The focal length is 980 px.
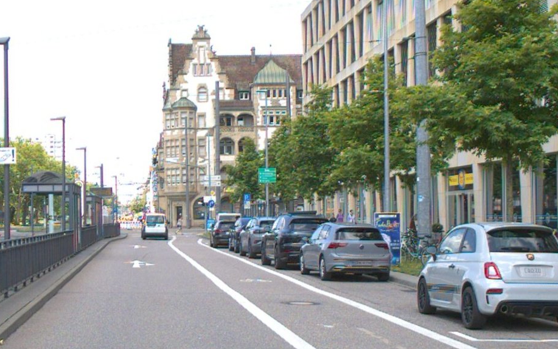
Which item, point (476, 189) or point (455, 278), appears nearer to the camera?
point (455, 278)

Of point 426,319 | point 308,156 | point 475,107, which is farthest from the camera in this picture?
point 308,156

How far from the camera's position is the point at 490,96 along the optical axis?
2518 centimetres

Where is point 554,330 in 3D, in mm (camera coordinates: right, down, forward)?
(3926, 2133, 14544)

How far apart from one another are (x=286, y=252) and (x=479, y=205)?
18.5 m

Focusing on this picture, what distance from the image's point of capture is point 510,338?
43.9 ft

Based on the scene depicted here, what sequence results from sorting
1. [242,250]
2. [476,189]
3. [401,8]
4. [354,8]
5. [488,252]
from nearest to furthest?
[488,252] < [242,250] < [476,189] < [401,8] < [354,8]

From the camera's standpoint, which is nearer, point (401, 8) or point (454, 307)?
point (454, 307)

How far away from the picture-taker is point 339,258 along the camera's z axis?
25.2 m

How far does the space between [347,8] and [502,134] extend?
50253mm

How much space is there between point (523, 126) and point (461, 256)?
362 inches

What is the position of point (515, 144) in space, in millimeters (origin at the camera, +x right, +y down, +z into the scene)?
(5678, -672, 24657)

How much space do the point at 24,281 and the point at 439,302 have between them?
8184mm

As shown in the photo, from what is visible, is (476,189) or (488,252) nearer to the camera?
(488,252)

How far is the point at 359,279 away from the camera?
85.5ft

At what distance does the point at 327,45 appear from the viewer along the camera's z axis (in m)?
81.3

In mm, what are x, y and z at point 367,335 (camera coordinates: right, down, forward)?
(1196, 2076, 13441)

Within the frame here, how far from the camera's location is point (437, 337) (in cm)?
1345

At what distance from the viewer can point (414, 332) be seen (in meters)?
13.9

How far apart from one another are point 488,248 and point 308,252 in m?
13.2

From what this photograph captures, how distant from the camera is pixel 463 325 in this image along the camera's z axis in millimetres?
15073

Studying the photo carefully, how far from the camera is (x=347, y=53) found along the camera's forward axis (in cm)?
7326

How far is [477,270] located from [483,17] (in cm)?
1208
